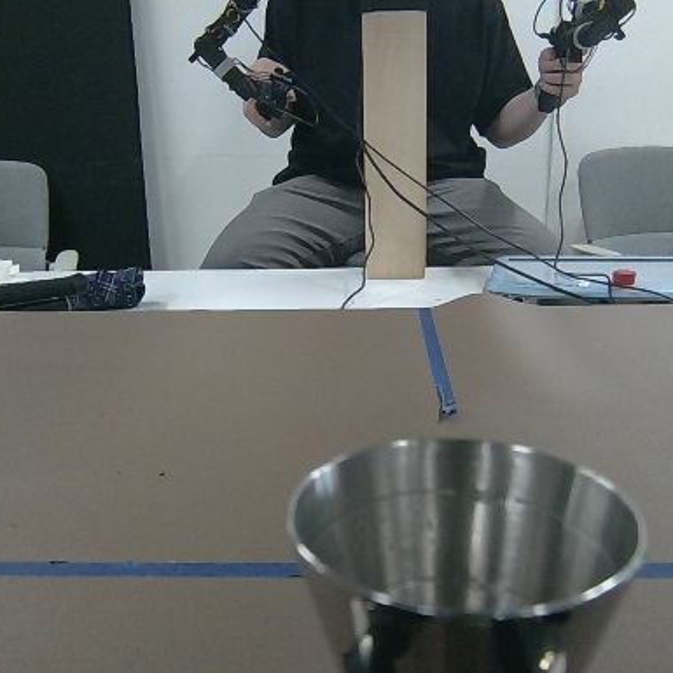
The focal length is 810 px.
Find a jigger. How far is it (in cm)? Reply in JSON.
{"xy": [471, 565], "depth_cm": 13.5}
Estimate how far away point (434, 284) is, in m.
1.26
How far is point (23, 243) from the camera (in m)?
2.33
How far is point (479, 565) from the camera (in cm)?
13.4
